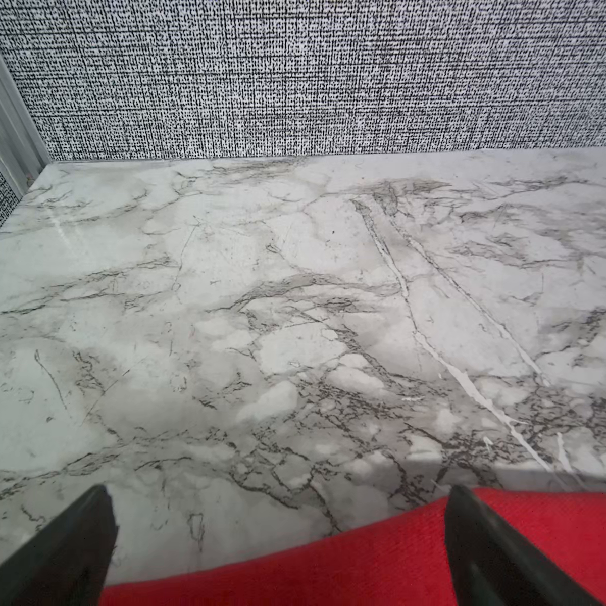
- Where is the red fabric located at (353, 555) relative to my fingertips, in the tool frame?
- 32 millimetres right / 51 millimetres down / 14 millimetres forward
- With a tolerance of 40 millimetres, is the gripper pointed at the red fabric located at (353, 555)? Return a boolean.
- false
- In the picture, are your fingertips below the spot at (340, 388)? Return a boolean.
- true
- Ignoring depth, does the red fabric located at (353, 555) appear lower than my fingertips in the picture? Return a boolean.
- true
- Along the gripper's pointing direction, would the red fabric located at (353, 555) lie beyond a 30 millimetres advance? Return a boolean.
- false
